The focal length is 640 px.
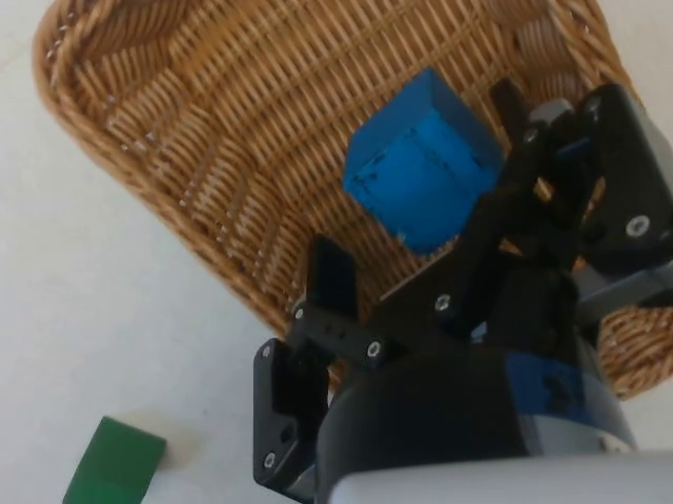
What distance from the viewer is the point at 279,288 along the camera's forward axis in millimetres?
314

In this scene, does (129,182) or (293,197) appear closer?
(129,182)

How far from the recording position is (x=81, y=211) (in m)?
0.366

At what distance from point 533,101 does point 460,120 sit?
0.180 feet

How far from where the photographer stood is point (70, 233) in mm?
376

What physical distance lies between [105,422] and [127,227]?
17.9 centimetres

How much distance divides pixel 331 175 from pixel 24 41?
0.159 metres

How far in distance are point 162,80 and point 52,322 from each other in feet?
0.687

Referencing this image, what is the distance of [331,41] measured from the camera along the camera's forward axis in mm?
280

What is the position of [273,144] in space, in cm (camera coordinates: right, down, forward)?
(-3.1, -5.8, 31.1)

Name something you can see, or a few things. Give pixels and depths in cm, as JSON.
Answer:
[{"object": "blue cube", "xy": [422, 172], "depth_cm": 25.4}]

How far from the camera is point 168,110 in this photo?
29.0 centimetres

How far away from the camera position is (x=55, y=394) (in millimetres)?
464

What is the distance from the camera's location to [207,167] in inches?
11.70

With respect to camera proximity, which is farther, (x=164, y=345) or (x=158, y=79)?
(x=164, y=345)

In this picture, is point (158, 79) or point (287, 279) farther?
point (287, 279)

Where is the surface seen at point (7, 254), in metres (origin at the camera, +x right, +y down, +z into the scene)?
(-0.200, -0.005, 0.389)

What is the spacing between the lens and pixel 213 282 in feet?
1.274
